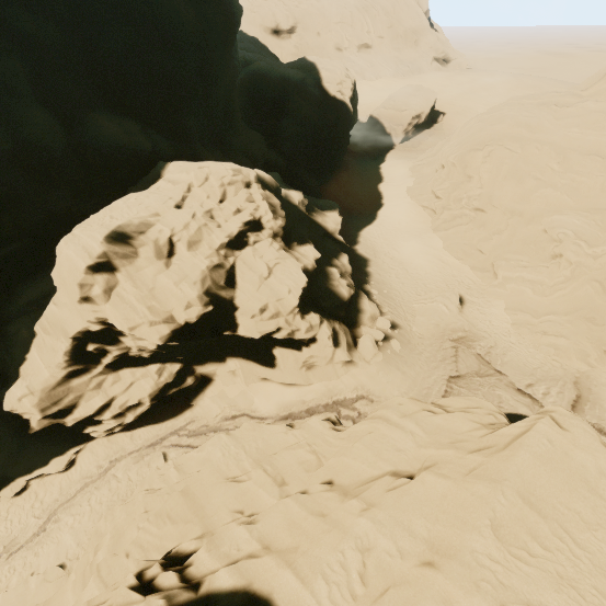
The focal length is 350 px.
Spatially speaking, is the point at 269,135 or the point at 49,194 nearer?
the point at 49,194

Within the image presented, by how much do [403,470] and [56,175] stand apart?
24.1 metres

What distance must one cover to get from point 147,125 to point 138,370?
708 inches

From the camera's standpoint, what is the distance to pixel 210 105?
30.2m

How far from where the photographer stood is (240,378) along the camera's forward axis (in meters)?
21.9

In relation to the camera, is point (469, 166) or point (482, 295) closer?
point (482, 295)

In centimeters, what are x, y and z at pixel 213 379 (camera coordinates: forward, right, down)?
(2232, -556, 475)

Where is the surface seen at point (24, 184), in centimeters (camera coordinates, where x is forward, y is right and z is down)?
(1896, -1459, -626)

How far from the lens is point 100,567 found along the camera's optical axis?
10.7m

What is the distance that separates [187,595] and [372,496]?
152 inches

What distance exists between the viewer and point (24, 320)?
18.9 metres

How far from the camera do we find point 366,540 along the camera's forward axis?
6691 mm

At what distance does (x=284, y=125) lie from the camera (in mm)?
38724

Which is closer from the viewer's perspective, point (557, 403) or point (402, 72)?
point (557, 403)

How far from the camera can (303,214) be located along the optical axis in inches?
1072

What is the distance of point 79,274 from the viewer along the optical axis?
14.3 m

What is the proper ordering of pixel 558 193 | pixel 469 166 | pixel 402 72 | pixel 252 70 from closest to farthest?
pixel 558 193, pixel 469 166, pixel 252 70, pixel 402 72

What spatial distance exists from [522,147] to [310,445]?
27856 millimetres

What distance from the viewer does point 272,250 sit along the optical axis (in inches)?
783

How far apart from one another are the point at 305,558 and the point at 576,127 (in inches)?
1305

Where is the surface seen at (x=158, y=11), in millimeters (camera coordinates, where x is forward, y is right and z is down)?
(24281, -10032, -20322)

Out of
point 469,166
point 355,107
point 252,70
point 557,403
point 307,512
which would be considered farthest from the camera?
point 355,107

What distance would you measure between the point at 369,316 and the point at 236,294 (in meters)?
10.7
